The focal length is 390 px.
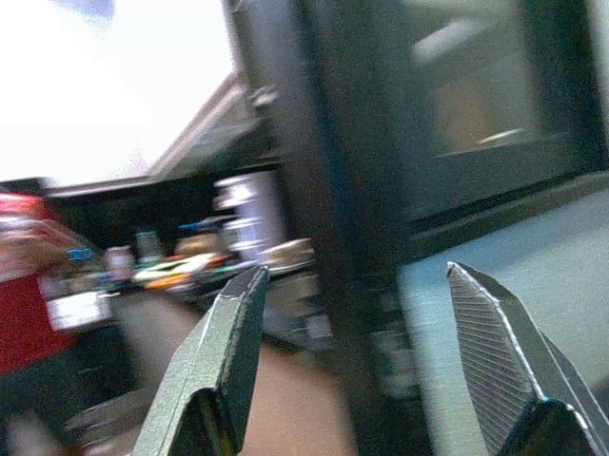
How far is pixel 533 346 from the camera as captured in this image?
0.240ft

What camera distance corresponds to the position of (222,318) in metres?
0.084

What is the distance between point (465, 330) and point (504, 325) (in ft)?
0.078

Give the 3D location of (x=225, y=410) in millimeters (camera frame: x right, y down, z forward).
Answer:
(-15, 34, 72)

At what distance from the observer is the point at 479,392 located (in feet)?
0.299

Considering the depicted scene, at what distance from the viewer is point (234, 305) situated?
8.7 centimetres

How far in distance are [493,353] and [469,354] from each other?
0.058 feet

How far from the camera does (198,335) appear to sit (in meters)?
0.080

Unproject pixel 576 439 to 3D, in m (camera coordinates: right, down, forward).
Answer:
(0.044, 0.035, 0.064)

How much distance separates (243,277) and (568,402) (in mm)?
72

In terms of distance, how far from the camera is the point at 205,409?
0.232 ft

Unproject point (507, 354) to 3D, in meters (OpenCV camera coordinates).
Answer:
(0.039, 0.025, 0.075)

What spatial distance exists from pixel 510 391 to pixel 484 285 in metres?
0.024

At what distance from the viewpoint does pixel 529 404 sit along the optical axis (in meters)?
0.068

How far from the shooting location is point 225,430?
0.074m

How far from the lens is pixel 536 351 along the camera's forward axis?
72 millimetres
